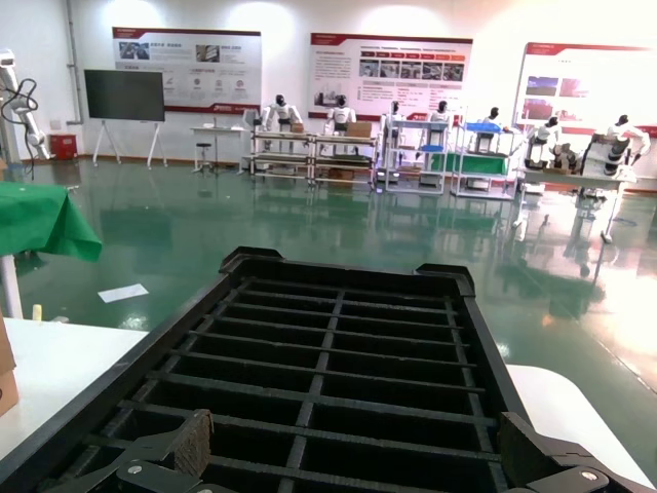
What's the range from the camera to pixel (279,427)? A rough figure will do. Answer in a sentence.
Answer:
Pixel (279,427) appears at a camera distance of 31 cm.
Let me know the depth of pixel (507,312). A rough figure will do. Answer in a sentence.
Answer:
The depth of pixel (507,312) is 271 cm.
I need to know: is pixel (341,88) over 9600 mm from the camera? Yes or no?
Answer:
No
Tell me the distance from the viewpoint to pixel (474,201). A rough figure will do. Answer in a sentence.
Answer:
Pixel (474,201) lies at roughly 688 cm from the camera.
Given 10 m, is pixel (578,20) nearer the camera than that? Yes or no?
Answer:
Yes
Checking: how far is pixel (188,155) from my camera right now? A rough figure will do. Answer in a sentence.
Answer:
Seen from the camera, pixel (188,155) lies at a depth of 786 cm.
